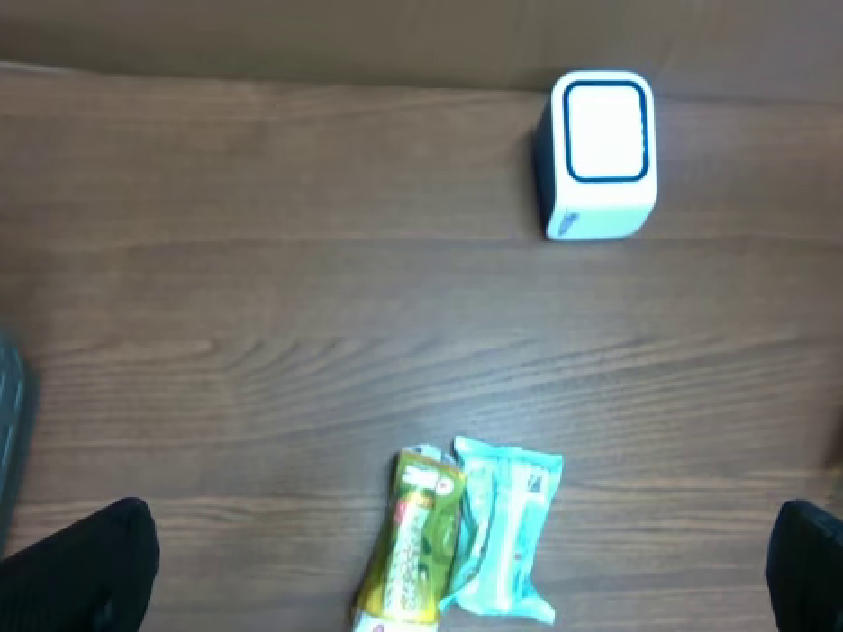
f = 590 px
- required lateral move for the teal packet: Right
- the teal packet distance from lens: 446 mm
